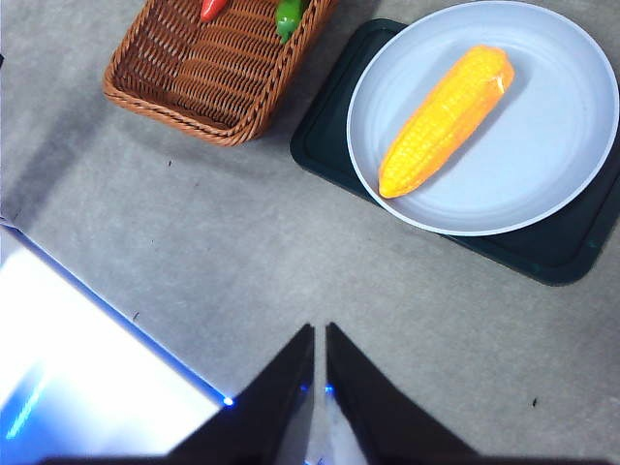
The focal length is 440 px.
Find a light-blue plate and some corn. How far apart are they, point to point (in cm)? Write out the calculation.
Light-blue plate: at (572, 127), depth ~ 33.5 cm
Corn: at (446, 120), depth ~ 32.7 cm
Gap in the image plane ~ 9.8 cm
Depth gap = 33.5 - 32.7 = 0.8 cm
Total distance = sqrt(gap in the image plane**2 + depth gap**2) = sqrt(9.8**2 + 0.8**2) = 9.8 cm
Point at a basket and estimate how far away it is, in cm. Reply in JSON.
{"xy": [183, 92], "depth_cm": 47.0}
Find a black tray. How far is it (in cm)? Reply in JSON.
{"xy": [543, 257], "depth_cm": 32.1}
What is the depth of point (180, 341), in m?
0.401
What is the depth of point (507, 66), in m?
0.328
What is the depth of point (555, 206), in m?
0.306
